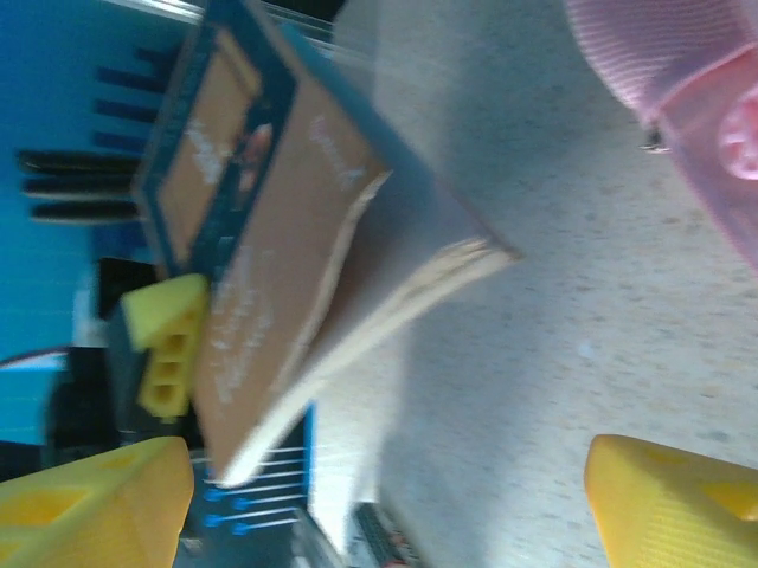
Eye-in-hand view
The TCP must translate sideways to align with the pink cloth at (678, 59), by 0.104 m right.
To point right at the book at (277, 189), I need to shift 0.037 m left and 0.033 m up.
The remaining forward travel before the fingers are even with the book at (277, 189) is 0.088 m.
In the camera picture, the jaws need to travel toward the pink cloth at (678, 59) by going up.
